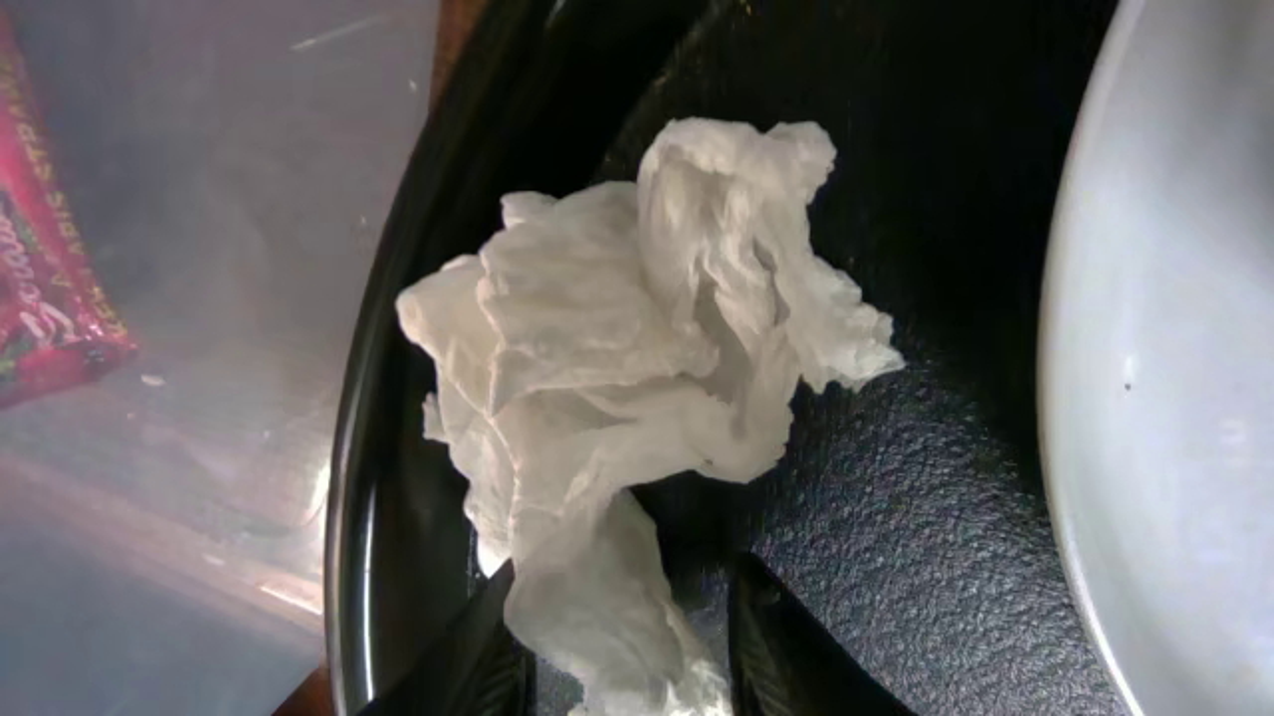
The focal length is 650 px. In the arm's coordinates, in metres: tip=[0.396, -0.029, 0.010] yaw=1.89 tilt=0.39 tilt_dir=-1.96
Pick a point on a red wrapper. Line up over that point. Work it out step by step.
Red wrapper: at (64, 337)
Spot straight below the gripper: (630, 587)
Gap right in the image ≈ -0.139 m
Gap up in the image ≈ 0.027 m
Image right, in the arm's axes = (cos(yaw), sin(yaw)) = (cos(1.89), sin(1.89)) = (-0.314, 0.949)
Image up, in the arm's axes = (-sin(yaw), cos(yaw)) = (-0.949, -0.314)
Move = gap right · image right + gap up · image up = -0.139 · (-0.314, 0.949) + 0.027 · (-0.949, -0.314) = (0.018, -0.140) m
Goal = tip + move = (0.396, -0.029) + (0.018, -0.140) = (0.414, -0.169) m
Distance to move = √(0.018² + (-0.140)²) = 0.141 m
Lined up to begin with (within 0.02 m)? 0.141 ≥ 0.02, so no
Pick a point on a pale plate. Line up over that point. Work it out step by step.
Pale plate: at (1157, 339)
Spot straight below the gripper: (630, 587)
Gap right in the image ≈ 0.063 m
Gap up in the image ≈ 0.040 m
Image right, in the arm's axes = (cos(yaw), sin(yaw)) = (cos(1.89), sin(1.89)) = (-0.314, 0.949)
Image up, in the arm's axes = (-sin(yaw), cos(yaw)) = (-0.949, -0.314)
Move = gap right · image right + gap up · image up = 0.063 · (-0.314, 0.949) + 0.040 · (-0.949, -0.314) = (-0.058, 0.047) m
Goal = tip + move = (0.396, -0.029) + (-0.058, 0.047) = (0.338, 0.018) m
Distance to move = √((-0.058)² + 0.047²) = 0.075 m
Lined up to begin with (within 0.02 m)? 0.075 ≥ 0.02, so no
